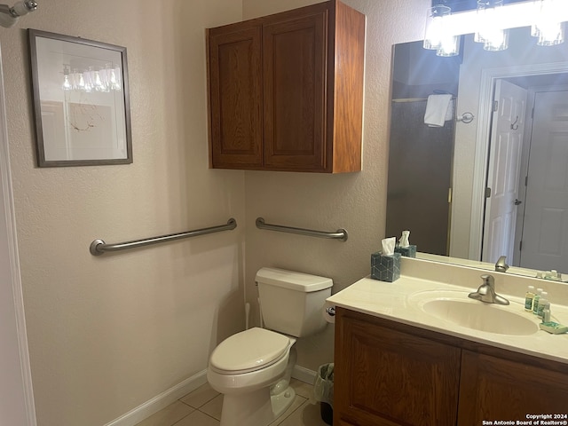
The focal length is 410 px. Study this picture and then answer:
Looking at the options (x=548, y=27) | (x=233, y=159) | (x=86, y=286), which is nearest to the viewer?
(x=548, y=27)

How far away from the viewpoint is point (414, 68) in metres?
1.95

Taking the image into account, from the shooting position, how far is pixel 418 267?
79.4 inches

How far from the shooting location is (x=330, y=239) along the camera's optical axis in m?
2.34

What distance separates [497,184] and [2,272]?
1.83 metres

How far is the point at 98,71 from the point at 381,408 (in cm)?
191

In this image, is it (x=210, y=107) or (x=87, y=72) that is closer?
(x=87, y=72)

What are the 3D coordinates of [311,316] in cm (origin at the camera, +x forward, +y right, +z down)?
(228, 15, 58)

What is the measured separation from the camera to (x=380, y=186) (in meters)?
2.13

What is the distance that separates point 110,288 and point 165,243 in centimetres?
37

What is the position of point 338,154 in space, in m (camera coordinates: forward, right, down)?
(1.98, 0.26, -0.28)

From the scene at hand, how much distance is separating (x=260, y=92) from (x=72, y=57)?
0.88 m

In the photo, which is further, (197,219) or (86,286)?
(197,219)

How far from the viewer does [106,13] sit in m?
1.87

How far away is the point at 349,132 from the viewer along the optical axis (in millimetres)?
2041

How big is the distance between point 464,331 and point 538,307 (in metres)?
0.38

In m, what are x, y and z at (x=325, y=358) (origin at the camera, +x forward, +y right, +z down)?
(2.46, 0.25, 0.88)

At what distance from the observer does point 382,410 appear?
166 cm

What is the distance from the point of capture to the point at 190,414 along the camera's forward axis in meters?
2.27

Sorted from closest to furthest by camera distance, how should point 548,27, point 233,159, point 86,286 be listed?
point 548,27
point 86,286
point 233,159

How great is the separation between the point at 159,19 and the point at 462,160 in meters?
1.66

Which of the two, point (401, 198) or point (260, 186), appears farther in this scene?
point (260, 186)

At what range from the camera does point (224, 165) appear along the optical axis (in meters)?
2.38
